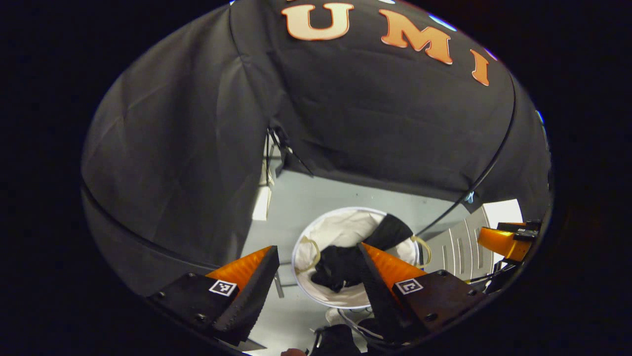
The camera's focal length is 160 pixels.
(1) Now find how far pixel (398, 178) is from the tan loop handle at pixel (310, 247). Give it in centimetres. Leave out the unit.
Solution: 90.4
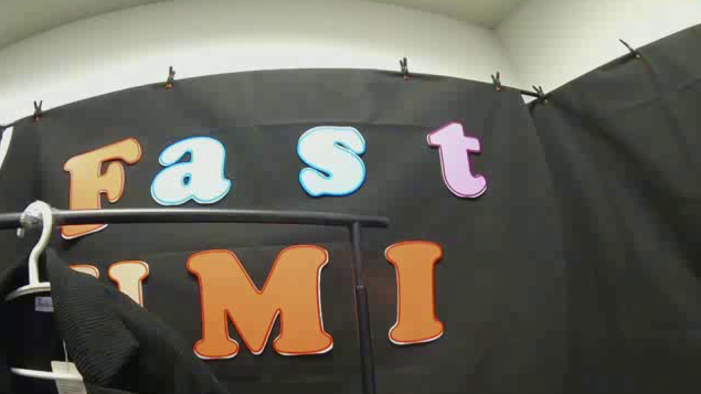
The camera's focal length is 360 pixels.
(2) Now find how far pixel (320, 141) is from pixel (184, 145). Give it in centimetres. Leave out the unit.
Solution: 43.4
